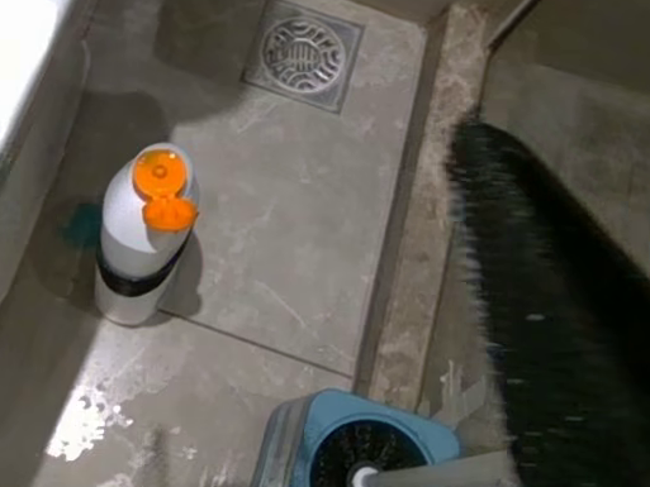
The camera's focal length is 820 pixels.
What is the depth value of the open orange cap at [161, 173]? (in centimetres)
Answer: Around 46.3 cm.
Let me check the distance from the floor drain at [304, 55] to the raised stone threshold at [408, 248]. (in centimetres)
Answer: Around 22.5 cm.
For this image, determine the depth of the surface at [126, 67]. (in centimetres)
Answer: The camera is 75.8 cm from the surface at [126, 67].
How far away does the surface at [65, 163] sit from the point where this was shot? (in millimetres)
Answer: Roughly 718 mm from the viewpoint.
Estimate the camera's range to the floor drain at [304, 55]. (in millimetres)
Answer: Somewhere near 817 mm.
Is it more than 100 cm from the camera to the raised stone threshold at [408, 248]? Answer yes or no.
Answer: No.
